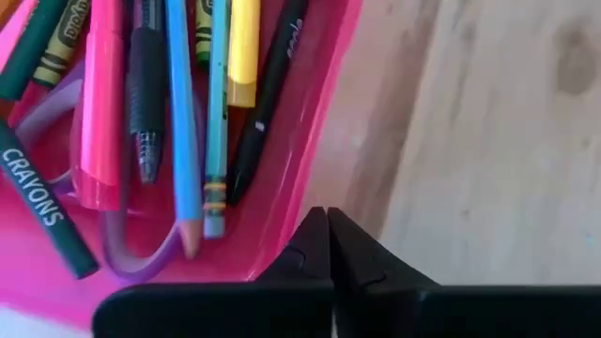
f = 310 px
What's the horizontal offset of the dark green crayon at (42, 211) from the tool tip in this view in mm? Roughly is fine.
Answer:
Close to 96 mm left.
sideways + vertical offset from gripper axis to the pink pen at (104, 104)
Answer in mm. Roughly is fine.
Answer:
The in-plane displacement from the gripper axis to the pink pen at (104, 104) amounts to 77 mm left and 42 mm up.
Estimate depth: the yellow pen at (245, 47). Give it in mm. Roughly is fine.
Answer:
114 mm.
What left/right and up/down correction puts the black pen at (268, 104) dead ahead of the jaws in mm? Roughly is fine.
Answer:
24 mm left and 39 mm up should do it.
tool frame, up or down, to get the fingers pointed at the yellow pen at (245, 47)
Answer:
For pointing at the yellow pen at (245, 47), the required vertical shift in gripper coordinates is up.
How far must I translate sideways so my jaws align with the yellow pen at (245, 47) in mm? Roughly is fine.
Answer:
Approximately 32 mm left.
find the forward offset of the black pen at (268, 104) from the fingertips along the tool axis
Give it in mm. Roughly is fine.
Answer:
That'd be 28 mm.
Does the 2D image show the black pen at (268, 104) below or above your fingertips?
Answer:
In the 2D image, the black pen at (268, 104) is above the fingertips.
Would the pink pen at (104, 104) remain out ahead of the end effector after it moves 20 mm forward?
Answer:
nope
